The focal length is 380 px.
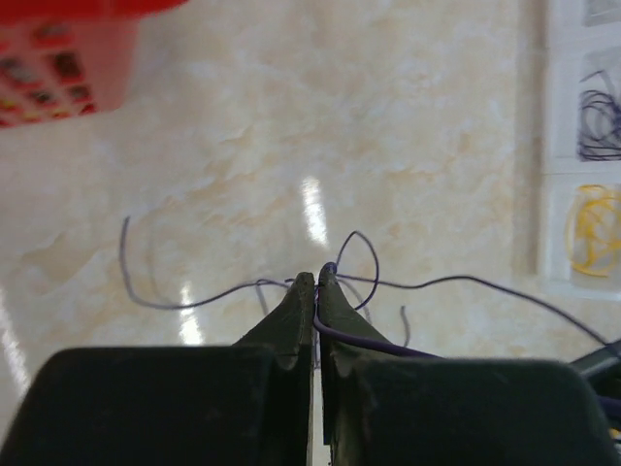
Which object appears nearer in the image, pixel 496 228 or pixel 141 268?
pixel 141 268

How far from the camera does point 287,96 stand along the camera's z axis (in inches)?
11.72

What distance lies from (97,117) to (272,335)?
0.237 metres

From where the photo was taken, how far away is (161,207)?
27.1 centimetres

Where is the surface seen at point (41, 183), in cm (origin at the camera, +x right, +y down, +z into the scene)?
(-17.8, -3.3, 24.3)

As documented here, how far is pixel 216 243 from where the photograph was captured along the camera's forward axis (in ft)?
0.945

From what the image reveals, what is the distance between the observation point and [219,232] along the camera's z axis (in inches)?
11.34

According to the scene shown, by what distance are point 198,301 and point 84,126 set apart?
143 mm

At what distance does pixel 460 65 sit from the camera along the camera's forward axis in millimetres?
356

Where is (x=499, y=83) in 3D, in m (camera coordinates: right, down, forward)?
(0.183, -0.150, 0.374)

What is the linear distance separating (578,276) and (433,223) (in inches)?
6.83

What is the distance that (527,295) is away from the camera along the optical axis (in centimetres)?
41.5

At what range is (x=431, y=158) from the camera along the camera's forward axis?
1.156 feet

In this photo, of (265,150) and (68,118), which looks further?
(265,150)

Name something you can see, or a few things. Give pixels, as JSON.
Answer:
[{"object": "purple cable", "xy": [457, 278]}]

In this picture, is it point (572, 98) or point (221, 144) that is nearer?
point (221, 144)

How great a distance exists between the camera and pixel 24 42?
0.320 feet

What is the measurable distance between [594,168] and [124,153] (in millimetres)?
403
